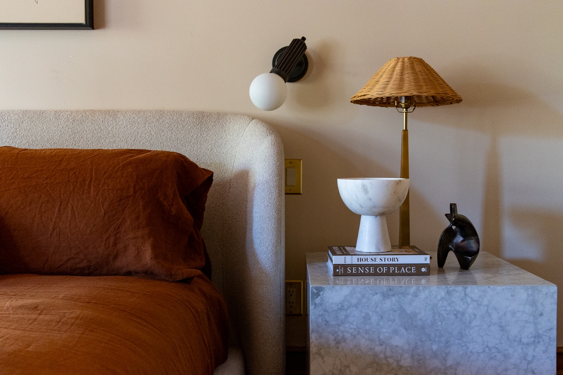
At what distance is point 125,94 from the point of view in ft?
4.27

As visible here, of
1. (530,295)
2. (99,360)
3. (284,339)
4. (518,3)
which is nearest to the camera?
(99,360)

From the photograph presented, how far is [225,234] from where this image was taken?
1199 millimetres

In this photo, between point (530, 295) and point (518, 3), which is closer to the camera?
point (530, 295)

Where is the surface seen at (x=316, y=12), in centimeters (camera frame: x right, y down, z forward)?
(11, -52, 127)

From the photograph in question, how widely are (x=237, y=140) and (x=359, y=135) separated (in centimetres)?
37

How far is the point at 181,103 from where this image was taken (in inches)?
51.2

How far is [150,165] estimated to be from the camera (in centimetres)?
95

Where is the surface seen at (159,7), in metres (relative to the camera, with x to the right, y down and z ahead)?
(-0.37, -0.54, 1.28)

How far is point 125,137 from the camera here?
1.23m

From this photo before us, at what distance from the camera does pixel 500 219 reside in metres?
1.31

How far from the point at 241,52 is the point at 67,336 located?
0.96 meters

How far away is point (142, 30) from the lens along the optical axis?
129cm

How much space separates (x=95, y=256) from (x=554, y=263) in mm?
1299

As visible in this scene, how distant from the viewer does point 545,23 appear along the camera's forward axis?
127cm

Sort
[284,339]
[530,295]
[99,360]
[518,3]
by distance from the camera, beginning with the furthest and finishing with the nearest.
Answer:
1. [518,3]
2. [284,339]
3. [530,295]
4. [99,360]

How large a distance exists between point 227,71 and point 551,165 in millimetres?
1022

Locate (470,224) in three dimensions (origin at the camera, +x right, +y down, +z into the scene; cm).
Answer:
(45, 9, 101)

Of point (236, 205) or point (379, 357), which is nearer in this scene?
point (379, 357)

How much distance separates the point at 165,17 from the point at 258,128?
47cm

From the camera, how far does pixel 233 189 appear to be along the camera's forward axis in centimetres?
118

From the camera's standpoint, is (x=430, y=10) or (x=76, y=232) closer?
(x=76, y=232)

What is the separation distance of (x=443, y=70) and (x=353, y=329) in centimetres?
83
